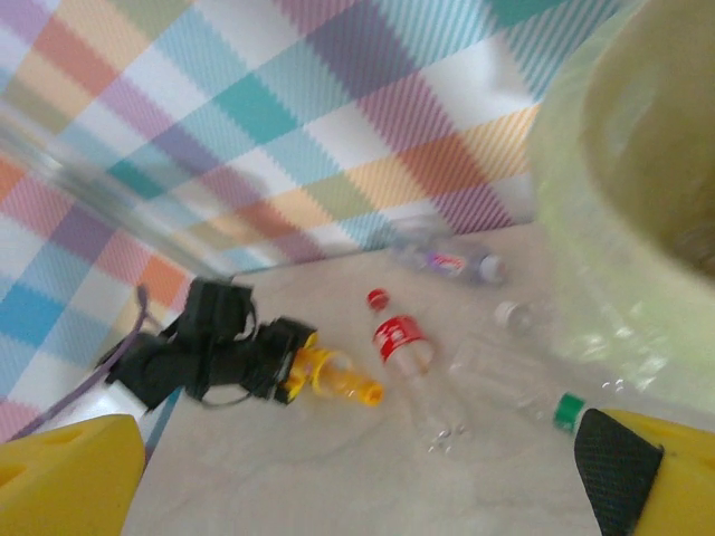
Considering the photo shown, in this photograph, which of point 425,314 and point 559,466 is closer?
point 559,466

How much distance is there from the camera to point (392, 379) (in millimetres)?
574

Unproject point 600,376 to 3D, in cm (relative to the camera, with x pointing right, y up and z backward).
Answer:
(22.3, -9.7, -39.2)

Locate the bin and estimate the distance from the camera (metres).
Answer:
(626, 168), 0.250 metres

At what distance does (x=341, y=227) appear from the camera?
0.73m

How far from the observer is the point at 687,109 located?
0.892ft

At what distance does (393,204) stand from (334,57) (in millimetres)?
236

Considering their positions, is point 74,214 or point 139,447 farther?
point 74,214

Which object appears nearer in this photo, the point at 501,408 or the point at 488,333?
the point at 501,408

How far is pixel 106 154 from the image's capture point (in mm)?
737

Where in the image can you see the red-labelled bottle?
(400,337)

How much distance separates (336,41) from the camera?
0.44 meters

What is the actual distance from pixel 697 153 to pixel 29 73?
786 millimetres

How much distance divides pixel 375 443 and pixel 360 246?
339 millimetres

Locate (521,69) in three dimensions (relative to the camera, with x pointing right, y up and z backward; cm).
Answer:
(16.1, 19.1, -41.6)

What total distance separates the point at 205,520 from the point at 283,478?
0.508 feet

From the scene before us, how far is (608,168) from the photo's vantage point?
22.0 cm

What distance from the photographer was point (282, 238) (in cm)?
81.4

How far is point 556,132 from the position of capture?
0.22 metres
